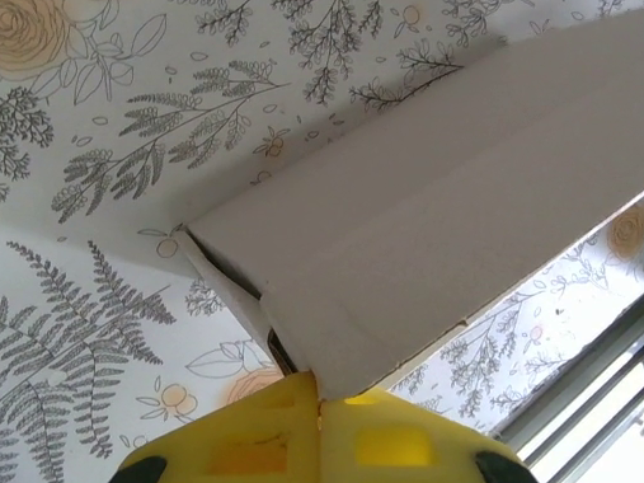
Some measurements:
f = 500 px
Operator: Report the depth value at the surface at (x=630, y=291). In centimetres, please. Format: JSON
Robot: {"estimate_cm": 34.1}
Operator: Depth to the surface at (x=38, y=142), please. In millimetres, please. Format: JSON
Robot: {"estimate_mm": 183}
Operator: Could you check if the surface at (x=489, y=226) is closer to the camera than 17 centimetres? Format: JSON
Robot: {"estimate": true}
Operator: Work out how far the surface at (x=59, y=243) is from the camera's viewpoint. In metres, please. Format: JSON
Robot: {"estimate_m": 0.193}
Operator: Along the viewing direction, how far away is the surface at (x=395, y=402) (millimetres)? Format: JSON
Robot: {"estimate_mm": 80}
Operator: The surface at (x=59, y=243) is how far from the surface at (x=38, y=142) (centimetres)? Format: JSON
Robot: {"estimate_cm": 4.0}
